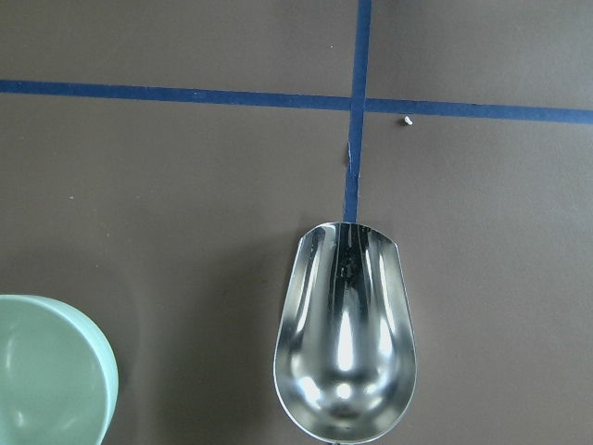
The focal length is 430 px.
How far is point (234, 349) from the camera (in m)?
0.331
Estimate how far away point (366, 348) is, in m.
0.303
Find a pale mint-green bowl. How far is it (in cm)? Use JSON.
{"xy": [58, 368], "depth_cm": 33.2}
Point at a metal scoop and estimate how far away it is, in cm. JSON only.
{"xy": [345, 359], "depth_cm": 30.4}
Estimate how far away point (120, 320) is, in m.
0.333
